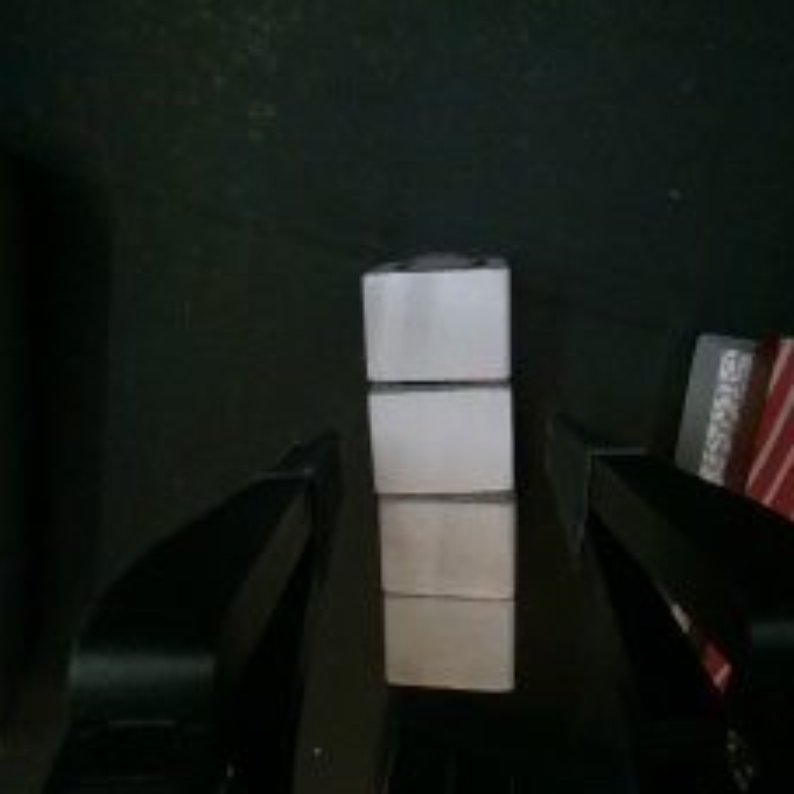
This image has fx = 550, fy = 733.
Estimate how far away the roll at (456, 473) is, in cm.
13.8
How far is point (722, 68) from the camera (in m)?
0.150
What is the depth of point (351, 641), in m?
0.197
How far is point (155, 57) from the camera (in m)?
0.173
